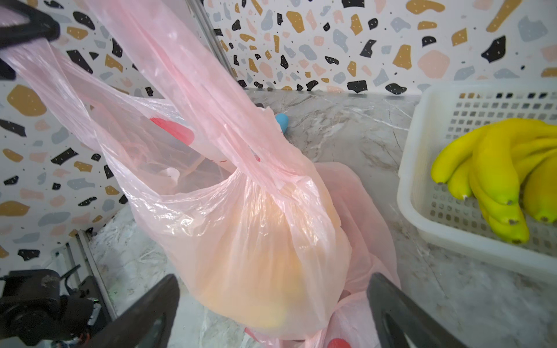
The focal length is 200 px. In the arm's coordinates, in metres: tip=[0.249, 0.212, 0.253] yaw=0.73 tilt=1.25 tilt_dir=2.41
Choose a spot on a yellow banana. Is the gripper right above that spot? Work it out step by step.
Yellow banana: pixel (457, 151)
Where the gripper would land: (321, 330)
Gap right in the image ~ 0.238 m
Gap up in the image ~ 0.206 m
Image right, in the arm's axes = (cos(yaw), sin(yaw)) = (cos(0.73), sin(0.73)) = (0.745, 0.667)
Image up, in the arm's axes = (-sin(yaw), cos(yaw)) = (-0.667, 0.745)
Move = gap right * image right + gap up * image up = 0.238 * (0.745, 0.667) + 0.206 * (-0.667, 0.745) = (0.040, 0.312) m
Goal = tip + move = (0.249, 0.212) + (0.040, 0.312) = (0.289, 0.524) m
Length of the move = sqrt(0.040**2 + 0.312**2) = 0.315 m
Lined up (within 0.02 m)? 0.315 >= 0.02, so no
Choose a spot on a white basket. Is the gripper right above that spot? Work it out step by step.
White basket: pixel (457, 106)
Where the gripper would land: (321, 330)
Gap right in the image ~ 0.267 m
Gap up in the image ~ 0.273 m
Image right, in the arm's axes = (cos(yaw), sin(yaw)) = (cos(0.73), sin(0.73)) = (0.745, 0.667)
Image up, in the arm's axes = (-sin(yaw), cos(yaw)) = (-0.667, 0.745)
Move = gap right * image right + gap up * image up = 0.267 * (0.745, 0.667) + 0.273 * (-0.667, 0.745) = (0.017, 0.381) m
Goal = tip + move = (0.249, 0.212) + (0.017, 0.381) = (0.266, 0.593) m
Length of the move = sqrt(0.017**2 + 0.381**2) = 0.381 m
Lined up (within 0.02 m)? 0.381 >= 0.02, so no
